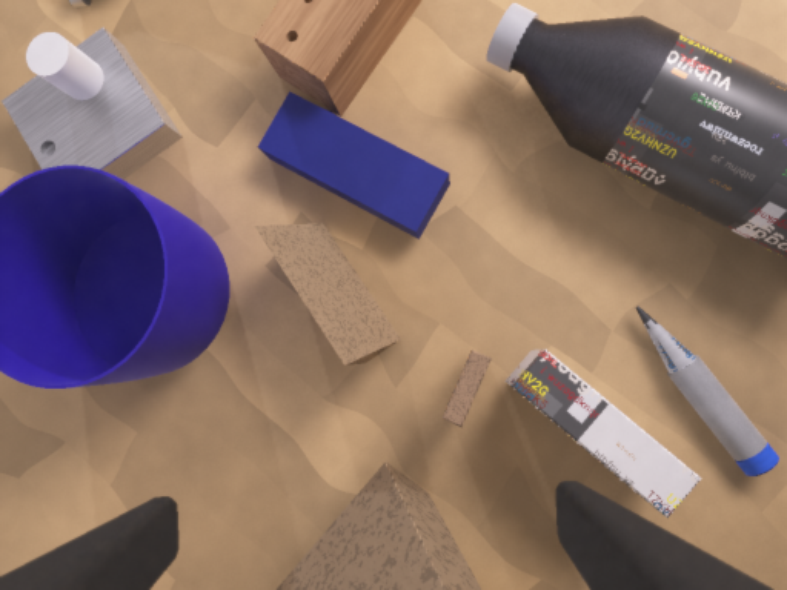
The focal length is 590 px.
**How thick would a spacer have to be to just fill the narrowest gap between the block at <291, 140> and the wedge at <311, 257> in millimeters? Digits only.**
18

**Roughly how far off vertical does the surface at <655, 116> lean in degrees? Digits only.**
59

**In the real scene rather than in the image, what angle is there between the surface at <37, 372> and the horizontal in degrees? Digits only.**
90

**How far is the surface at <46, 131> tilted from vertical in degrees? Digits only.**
90

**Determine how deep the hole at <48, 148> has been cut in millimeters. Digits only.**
5

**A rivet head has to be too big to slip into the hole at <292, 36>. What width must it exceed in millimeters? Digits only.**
6

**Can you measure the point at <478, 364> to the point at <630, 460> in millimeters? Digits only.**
75

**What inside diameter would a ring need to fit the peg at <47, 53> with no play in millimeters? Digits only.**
24

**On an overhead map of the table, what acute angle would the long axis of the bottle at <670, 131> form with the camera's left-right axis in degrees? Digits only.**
31

